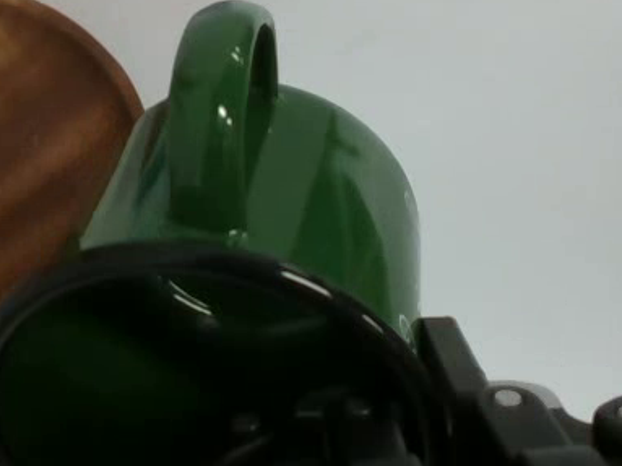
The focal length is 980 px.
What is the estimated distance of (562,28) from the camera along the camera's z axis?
14.08 inches

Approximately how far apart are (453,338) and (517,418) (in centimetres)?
3.7

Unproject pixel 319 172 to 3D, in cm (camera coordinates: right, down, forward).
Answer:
(0.2, -1.1, 18.5)

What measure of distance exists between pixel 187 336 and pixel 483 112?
170 mm

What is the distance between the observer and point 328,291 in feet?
0.50

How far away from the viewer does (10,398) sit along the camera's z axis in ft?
0.60

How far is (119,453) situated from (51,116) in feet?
0.48

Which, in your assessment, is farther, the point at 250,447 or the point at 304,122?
the point at 304,122

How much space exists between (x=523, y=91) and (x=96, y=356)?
0.666ft

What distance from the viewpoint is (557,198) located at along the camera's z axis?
0.34 m

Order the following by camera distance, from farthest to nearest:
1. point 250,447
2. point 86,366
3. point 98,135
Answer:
point 98,135
point 86,366
point 250,447

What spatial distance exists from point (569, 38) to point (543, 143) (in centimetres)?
4.2

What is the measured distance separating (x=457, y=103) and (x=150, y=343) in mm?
174

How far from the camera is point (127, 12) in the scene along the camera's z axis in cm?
33.8

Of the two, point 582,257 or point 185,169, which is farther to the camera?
point 582,257

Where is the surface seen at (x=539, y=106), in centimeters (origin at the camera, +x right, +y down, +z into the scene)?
(7.8, -4.4, 34.7)

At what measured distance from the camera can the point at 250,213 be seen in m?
0.16

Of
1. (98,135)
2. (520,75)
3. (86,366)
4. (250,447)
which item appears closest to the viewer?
(250,447)

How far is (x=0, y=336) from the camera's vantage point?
0.522 feet

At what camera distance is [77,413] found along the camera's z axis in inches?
7.71

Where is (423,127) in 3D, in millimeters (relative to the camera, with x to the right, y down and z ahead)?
(38, -36, 338)

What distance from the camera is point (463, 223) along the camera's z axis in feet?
1.08
